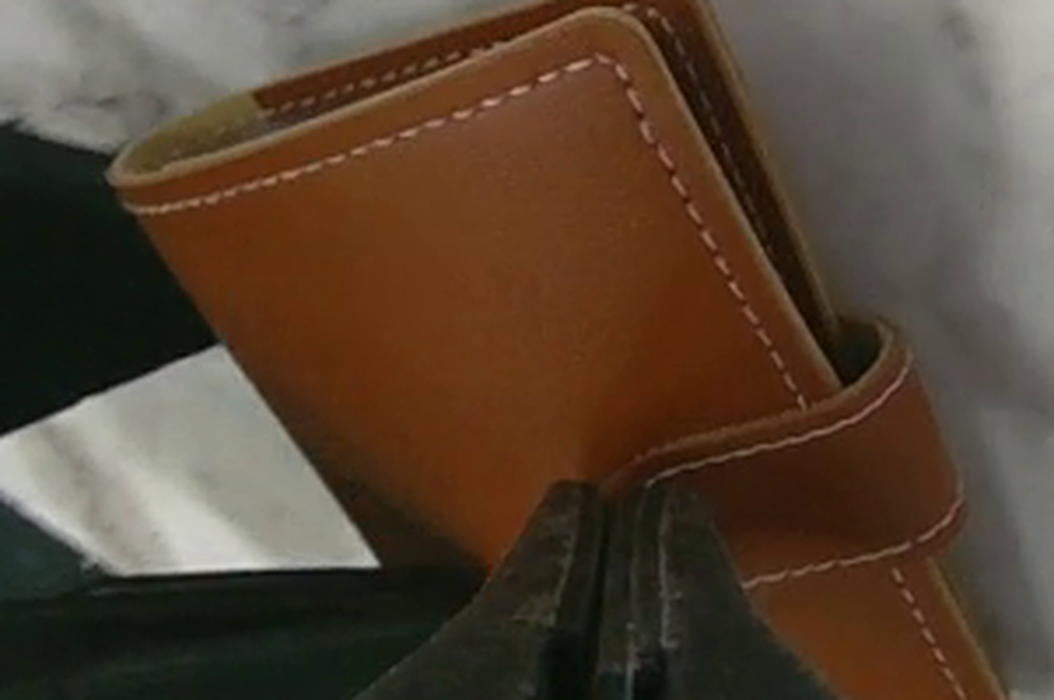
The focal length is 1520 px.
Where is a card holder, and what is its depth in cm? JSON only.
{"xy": [474, 295], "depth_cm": 14.6}
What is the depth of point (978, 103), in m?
0.15
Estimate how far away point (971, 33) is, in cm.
15.0
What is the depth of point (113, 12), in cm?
22.6
